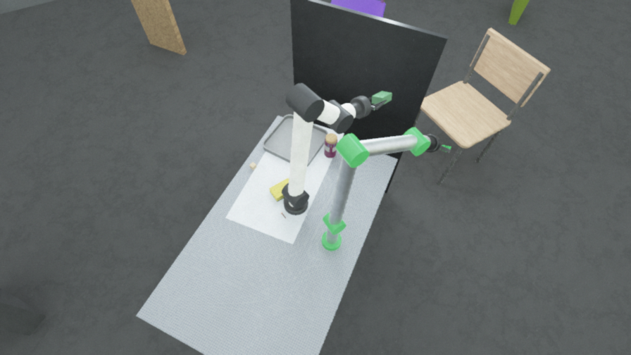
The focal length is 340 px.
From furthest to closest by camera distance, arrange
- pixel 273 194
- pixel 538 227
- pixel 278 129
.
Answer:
pixel 538 227, pixel 278 129, pixel 273 194

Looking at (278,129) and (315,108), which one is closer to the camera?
(315,108)

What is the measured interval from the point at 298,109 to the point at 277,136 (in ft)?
2.39

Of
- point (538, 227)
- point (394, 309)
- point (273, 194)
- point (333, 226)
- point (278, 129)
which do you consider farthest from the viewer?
point (538, 227)

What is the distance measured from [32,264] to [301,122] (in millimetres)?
2027

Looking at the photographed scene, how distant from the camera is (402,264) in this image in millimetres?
2058

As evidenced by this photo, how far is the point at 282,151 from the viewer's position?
166.7 cm

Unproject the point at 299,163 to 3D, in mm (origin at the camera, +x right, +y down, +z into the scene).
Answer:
(-57, -52, 1216)

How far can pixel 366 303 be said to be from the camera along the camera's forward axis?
193.1 cm

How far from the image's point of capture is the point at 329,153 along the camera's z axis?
5.312 feet

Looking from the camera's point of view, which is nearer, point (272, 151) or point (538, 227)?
point (272, 151)

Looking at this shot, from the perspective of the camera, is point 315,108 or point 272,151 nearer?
point 315,108

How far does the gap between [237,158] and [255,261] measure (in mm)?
1240

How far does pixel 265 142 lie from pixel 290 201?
42.4 cm

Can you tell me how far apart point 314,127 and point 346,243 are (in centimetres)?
64.3

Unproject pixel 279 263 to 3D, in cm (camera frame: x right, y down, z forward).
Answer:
(-14.4, 35.0, 136.7)

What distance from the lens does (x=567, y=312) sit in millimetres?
1926

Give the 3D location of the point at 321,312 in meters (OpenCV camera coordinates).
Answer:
(0.023, 0.508, 1.269)

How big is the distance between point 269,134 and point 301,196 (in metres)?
0.46

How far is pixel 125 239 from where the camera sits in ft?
6.92

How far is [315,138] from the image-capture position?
171.7 cm

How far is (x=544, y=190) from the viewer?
236.6 centimetres

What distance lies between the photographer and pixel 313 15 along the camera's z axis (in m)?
1.49
